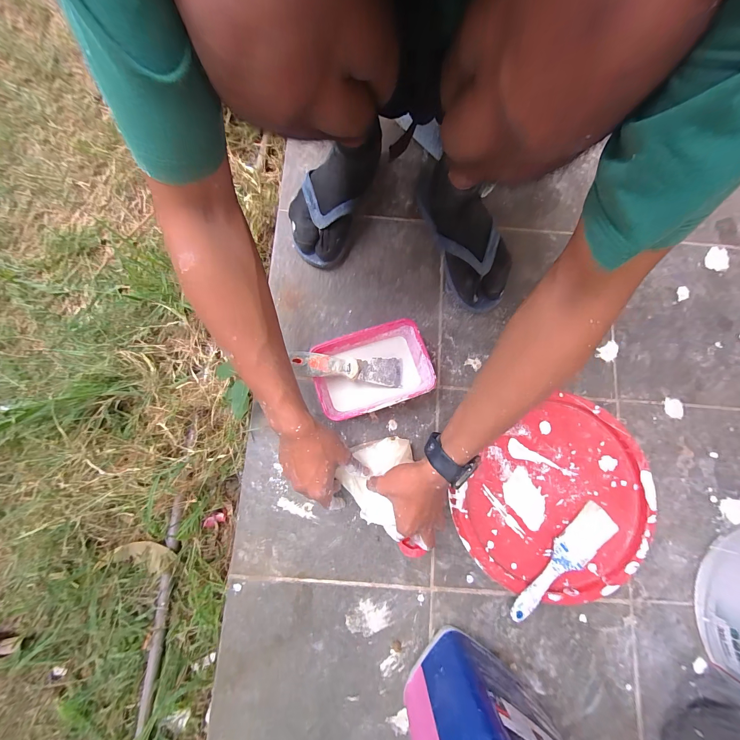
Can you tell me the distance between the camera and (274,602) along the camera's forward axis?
446 mm

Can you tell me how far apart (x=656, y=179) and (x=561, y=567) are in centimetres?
48.7

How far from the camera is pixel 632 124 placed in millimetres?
177

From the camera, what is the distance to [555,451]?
0.488 m

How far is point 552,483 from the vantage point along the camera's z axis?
1.571 feet

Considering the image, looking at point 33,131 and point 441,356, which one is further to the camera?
point 33,131

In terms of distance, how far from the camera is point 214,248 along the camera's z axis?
278 millimetres

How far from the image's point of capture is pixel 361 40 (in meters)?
0.225

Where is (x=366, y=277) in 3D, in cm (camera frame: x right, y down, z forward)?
(-0.6, -16.2, 54.9)

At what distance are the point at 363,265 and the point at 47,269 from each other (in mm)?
598

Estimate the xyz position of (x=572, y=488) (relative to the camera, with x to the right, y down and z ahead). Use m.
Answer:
(0.309, 0.181, 0.478)

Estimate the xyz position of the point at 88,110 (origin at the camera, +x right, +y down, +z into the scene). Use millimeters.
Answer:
(-579, -533, 644)

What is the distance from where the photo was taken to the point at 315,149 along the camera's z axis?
577 millimetres

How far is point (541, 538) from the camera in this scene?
1.527 feet

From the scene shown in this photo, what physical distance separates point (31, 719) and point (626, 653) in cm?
88.4

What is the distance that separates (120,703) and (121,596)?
0.496 ft

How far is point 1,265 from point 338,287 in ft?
2.044

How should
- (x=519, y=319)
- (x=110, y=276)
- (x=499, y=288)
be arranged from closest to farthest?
1. (x=519, y=319)
2. (x=499, y=288)
3. (x=110, y=276)

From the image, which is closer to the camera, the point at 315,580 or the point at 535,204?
the point at 315,580

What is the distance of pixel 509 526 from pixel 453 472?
218 mm

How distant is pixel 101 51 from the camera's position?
18.6 centimetres

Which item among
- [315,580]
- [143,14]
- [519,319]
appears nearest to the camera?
[143,14]

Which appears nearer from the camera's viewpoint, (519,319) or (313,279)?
(519,319)
